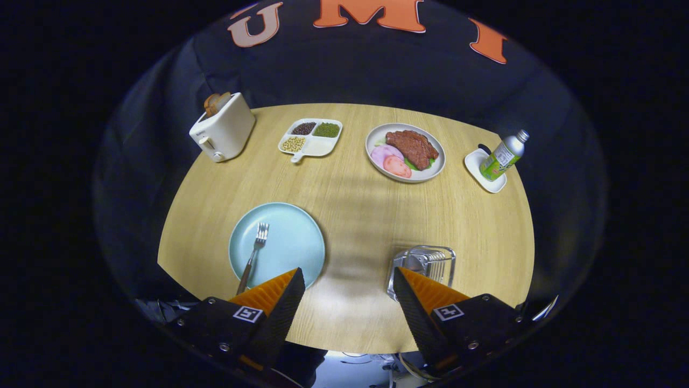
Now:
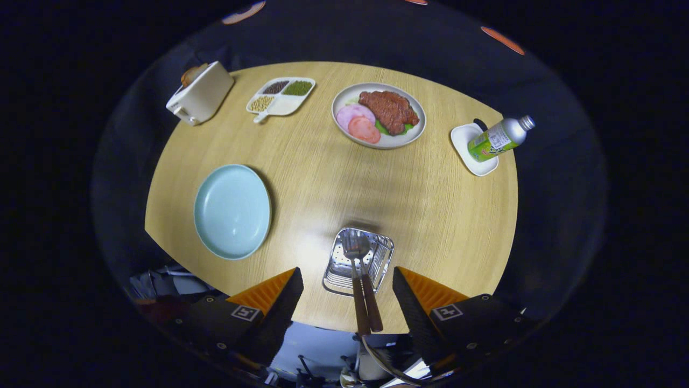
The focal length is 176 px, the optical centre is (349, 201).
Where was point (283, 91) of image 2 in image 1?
[313, 133]
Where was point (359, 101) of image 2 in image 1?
[387, 142]
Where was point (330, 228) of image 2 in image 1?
[382, 260]
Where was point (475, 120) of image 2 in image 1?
[479, 146]
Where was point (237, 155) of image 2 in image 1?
[274, 195]
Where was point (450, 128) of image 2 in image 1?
[462, 157]
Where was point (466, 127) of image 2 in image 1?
[475, 153]
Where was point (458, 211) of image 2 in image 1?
[486, 227]
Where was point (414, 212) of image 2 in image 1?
[452, 234]
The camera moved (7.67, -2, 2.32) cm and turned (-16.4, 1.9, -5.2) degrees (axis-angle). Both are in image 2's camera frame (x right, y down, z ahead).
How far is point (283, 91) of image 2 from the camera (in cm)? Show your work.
Match in image 1: (313, 133)
Lens distortion: too large to triangulate
Depth ≈ 33.4 cm
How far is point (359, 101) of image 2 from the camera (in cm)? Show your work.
Match in image 1: (387, 142)
Lens distortion: too large to triangulate
Depth ≈ 32.1 cm
